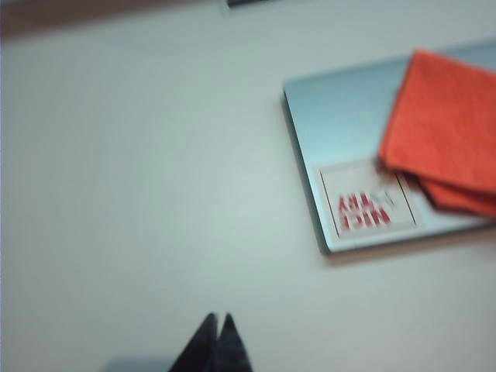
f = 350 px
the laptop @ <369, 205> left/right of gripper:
Right
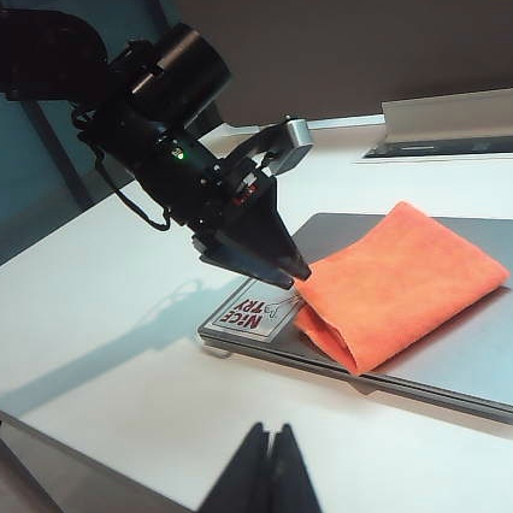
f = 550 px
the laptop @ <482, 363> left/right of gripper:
Right
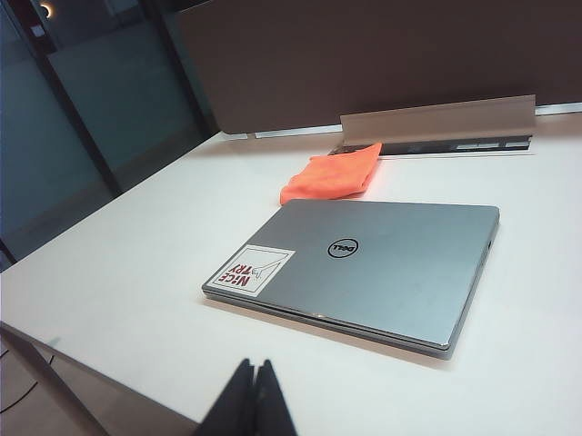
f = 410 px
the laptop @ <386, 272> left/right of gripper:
Right
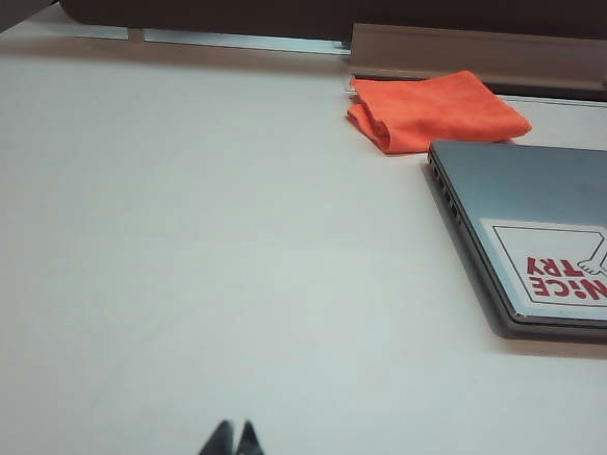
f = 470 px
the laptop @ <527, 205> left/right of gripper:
Right
